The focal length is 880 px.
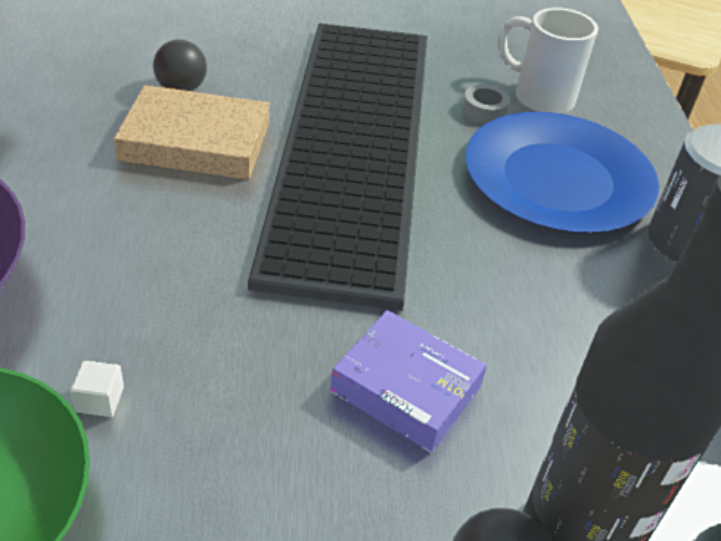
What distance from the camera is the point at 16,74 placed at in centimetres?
92.6

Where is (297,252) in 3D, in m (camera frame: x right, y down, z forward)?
(-0.054, -0.015, 0.742)

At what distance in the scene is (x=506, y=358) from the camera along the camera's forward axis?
0.702m

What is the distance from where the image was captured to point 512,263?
30.75 inches

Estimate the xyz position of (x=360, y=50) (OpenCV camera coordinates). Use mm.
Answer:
(0, -248, 983)

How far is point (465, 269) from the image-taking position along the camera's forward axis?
2.528 feet

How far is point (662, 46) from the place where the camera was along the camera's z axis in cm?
198.1

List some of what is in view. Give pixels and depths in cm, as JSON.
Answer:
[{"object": "ball", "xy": [180, 65], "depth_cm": 88.3}, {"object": "plate", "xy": [562, 171], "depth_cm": 87.5}, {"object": "mug", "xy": [550, 58], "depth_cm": 90.9}, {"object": "block", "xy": [96, 388], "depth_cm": 61.3}]

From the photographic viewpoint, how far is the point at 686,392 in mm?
434

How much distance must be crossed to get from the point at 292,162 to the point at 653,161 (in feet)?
1.222

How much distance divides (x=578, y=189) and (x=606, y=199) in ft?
0.091

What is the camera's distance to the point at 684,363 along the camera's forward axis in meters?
0.429

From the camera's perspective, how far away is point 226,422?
0.636 metres
